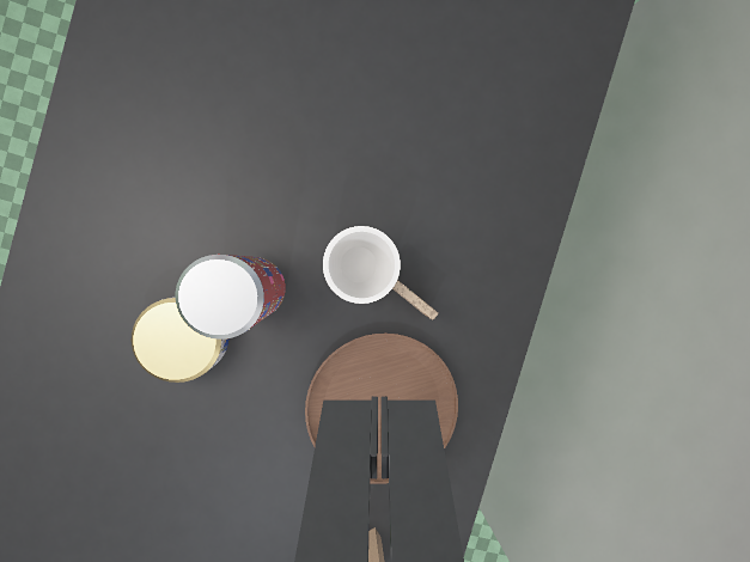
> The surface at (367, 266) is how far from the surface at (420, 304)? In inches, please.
about 3 in
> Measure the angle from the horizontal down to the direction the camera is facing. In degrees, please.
about 84 deg
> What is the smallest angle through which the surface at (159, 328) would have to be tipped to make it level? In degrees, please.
about 0 deg
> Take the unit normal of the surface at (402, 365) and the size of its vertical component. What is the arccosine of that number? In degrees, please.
about 0 deg
